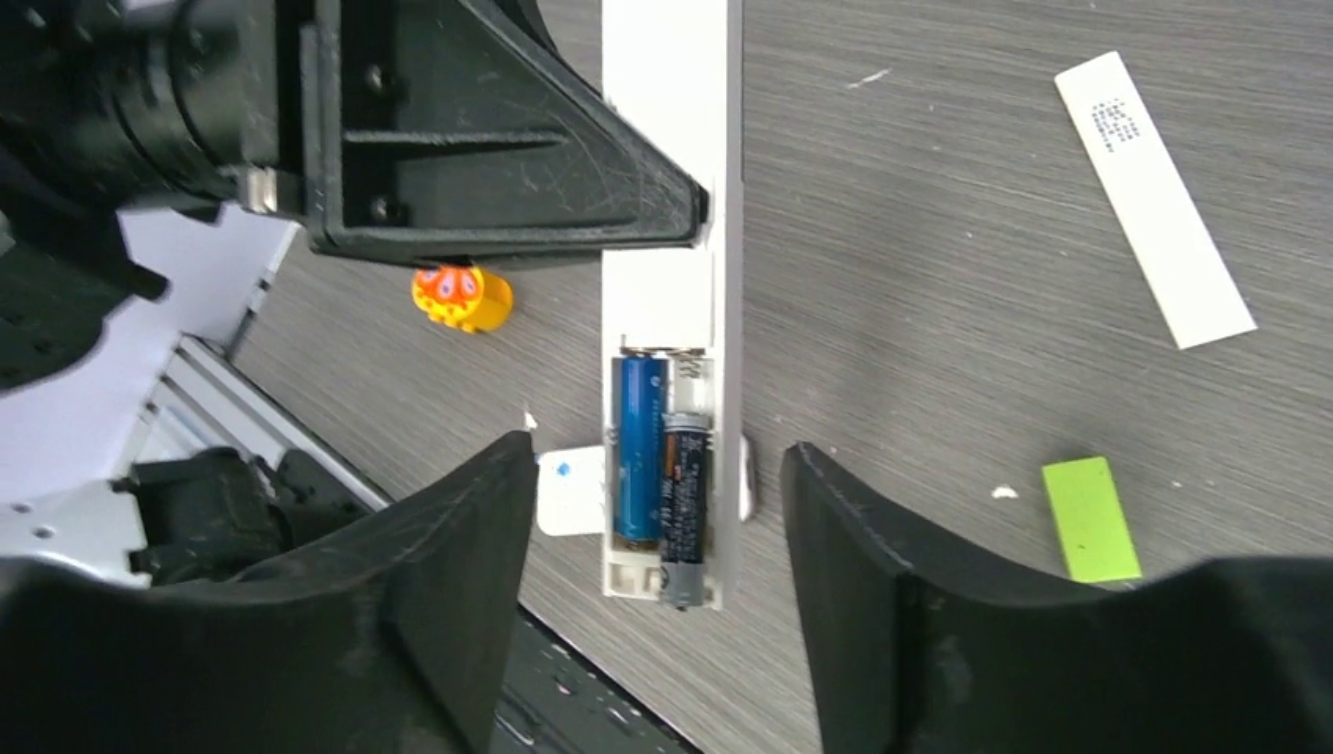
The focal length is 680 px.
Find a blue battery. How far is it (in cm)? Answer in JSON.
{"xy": [640, 369], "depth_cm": 15.5}
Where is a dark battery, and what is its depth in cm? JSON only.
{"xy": [683, 424], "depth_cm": 15.4}
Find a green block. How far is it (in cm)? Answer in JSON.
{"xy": [1099, 553], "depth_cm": 27.8}
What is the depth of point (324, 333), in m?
0.55
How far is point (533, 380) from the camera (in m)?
0.45
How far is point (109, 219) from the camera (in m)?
0.22
